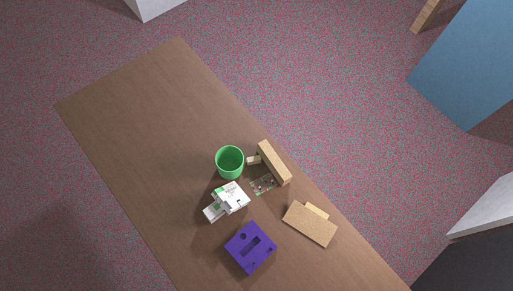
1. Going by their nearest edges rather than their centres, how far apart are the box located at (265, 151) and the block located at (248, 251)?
around 16 cm
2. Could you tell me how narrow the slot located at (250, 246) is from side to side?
around 2 cm
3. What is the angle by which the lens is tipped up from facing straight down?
around 24 deg
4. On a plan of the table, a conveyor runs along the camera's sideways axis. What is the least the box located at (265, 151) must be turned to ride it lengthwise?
around 57 deg
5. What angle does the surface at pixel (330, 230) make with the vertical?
around 74 deg
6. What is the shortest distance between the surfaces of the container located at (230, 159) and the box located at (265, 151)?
around 7 cm
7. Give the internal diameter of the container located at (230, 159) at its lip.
around 9 cm
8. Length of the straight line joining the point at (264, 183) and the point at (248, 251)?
around 24 cm
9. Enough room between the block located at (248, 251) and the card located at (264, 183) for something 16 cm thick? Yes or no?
no
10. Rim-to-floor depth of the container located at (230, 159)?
around 9 cm
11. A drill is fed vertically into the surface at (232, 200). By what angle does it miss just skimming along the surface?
around 53 deg
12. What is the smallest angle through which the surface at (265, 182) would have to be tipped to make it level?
around 0 deg
